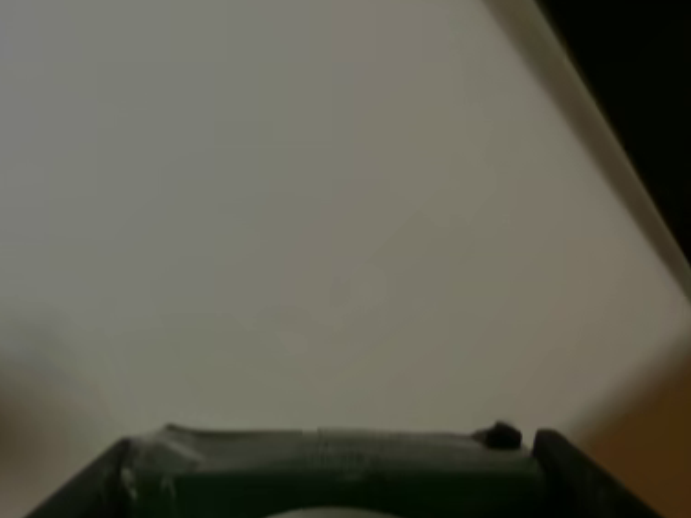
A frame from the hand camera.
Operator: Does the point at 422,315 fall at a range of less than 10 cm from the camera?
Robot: no
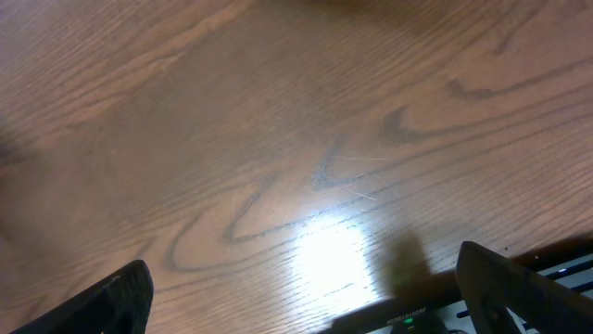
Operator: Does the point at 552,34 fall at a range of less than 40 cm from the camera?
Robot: yes
